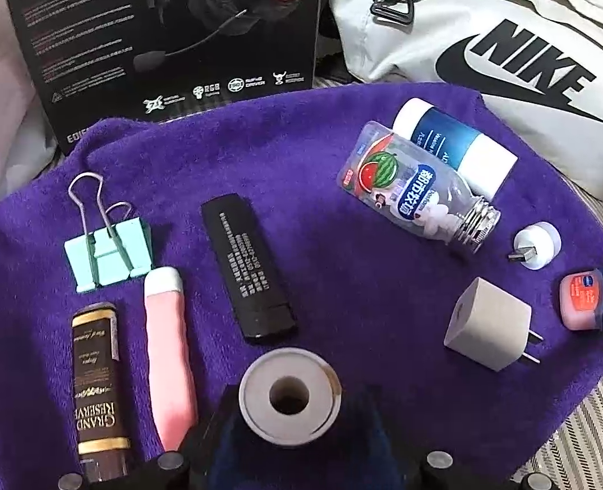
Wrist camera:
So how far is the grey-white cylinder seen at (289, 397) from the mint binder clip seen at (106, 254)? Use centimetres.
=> 10.6 centimetres
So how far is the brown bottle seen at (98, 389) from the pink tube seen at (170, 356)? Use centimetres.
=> 3.4 centimetres
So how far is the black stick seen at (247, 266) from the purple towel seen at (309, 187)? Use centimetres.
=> 6.7 centimetres
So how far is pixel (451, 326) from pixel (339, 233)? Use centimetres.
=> 6.9 centimetres
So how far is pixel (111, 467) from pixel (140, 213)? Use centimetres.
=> 12.8 centimetres
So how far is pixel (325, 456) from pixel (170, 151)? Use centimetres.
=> 16.8 centimetres
